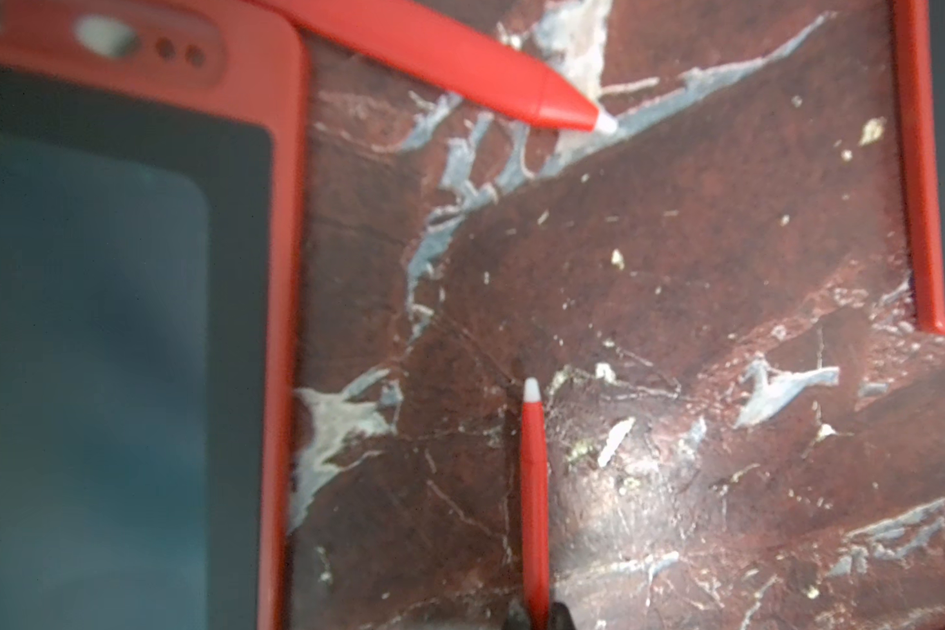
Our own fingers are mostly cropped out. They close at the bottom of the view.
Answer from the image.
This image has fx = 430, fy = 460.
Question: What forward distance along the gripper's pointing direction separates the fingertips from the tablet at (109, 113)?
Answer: 1.2 centimeters

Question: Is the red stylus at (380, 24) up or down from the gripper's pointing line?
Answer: up

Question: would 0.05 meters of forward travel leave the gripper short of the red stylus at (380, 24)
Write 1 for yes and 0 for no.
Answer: 0

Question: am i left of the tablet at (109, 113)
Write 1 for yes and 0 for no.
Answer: 0

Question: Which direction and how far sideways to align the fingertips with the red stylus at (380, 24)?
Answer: left: 2.4 centimeters

